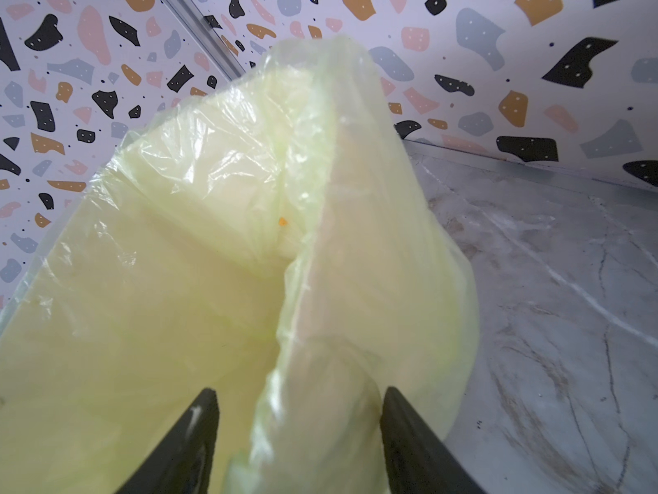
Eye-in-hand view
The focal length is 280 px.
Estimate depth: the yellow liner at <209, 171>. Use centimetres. 16.8cm or so.
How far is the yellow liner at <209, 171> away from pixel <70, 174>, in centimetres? My estimate is 51.4cm.
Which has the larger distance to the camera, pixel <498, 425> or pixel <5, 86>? Looks like pixel <5, 86>.
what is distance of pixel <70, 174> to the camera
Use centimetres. 46.9cm, roughly.
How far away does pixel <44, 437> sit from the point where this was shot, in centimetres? The camera is 14.9cm from pixel <44, 437>.
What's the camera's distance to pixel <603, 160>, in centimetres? About 28.8cm.
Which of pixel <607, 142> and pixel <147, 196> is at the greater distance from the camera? Pixel <607, 142>, it's more distant.
